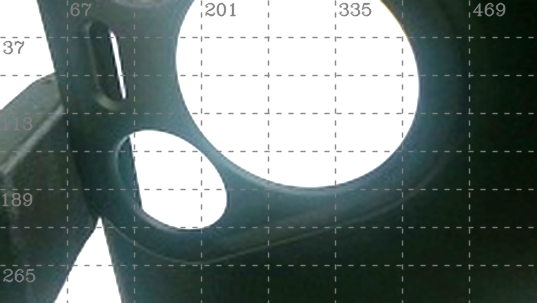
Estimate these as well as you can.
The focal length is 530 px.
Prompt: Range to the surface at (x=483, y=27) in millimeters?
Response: 64 millimetres

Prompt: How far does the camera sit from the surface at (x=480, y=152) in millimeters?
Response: 72 millimetres

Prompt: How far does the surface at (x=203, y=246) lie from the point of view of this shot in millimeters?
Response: 88 millimetres

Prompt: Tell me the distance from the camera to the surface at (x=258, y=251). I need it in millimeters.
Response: 86 millimetres

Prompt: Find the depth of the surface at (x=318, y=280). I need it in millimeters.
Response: 87 millimetres

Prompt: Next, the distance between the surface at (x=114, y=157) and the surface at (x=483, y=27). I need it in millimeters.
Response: 57 millimetres

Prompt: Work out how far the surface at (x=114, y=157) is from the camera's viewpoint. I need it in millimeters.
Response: 84 millimetres

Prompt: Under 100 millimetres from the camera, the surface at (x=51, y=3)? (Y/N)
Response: Y

